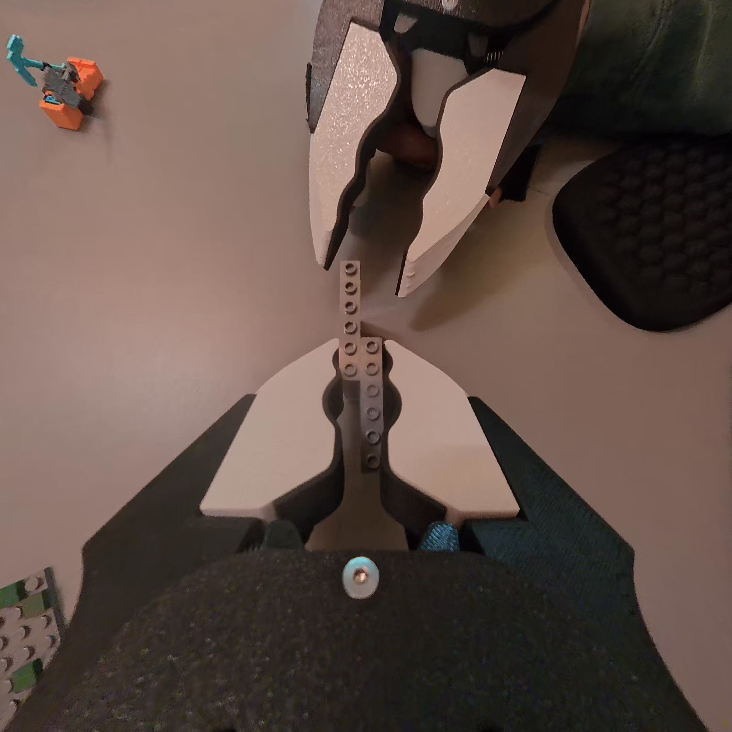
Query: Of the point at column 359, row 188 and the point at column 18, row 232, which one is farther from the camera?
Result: The point at column 18, row 232
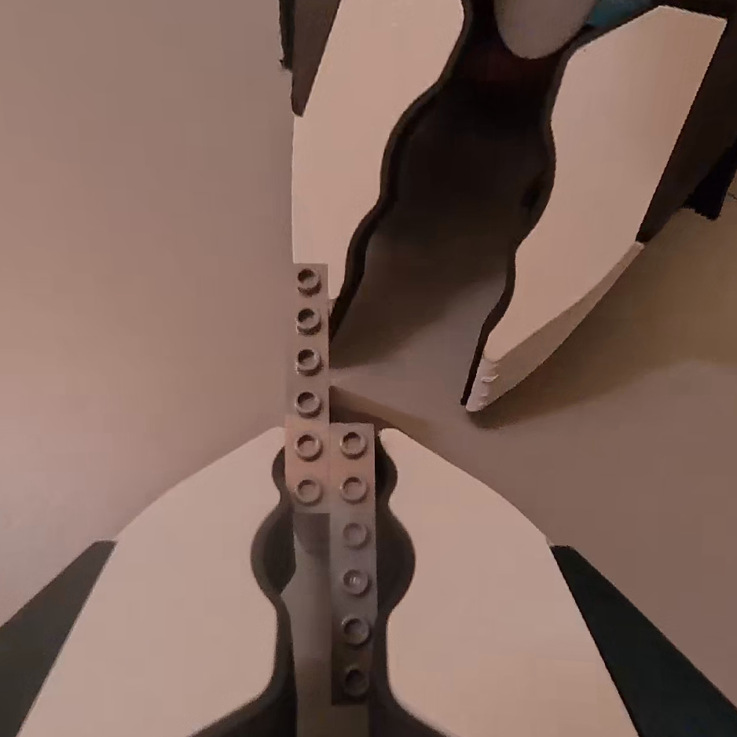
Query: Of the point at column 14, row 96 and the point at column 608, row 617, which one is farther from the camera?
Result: The point at column 14, row 96
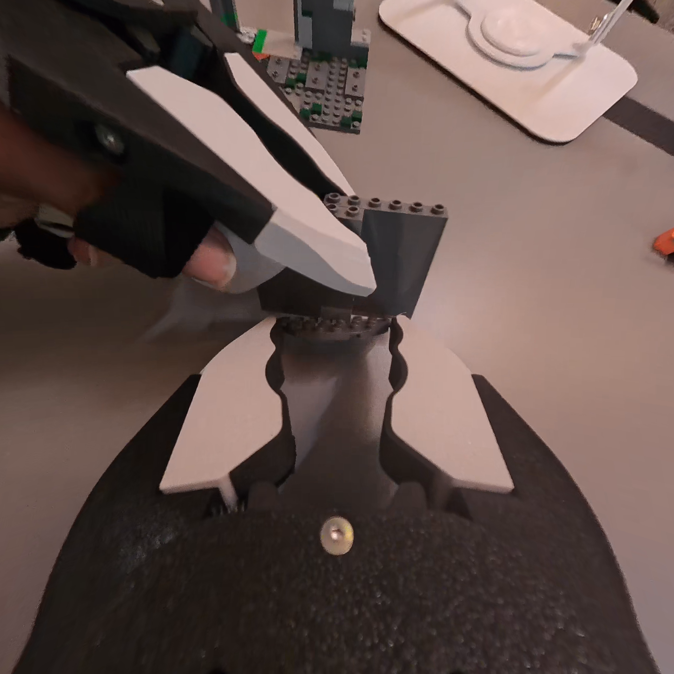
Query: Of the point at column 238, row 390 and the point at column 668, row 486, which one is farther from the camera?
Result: The point at column 668, row 486
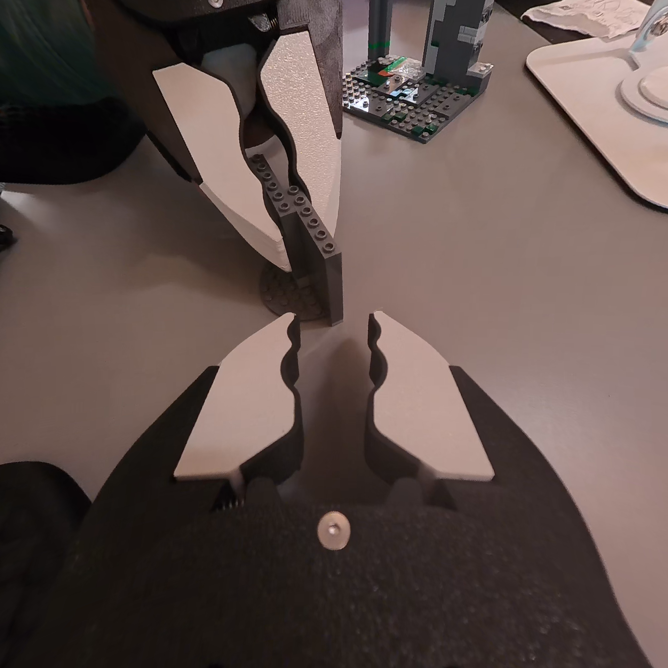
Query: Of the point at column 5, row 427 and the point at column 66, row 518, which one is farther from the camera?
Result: The point at column 5, row 427
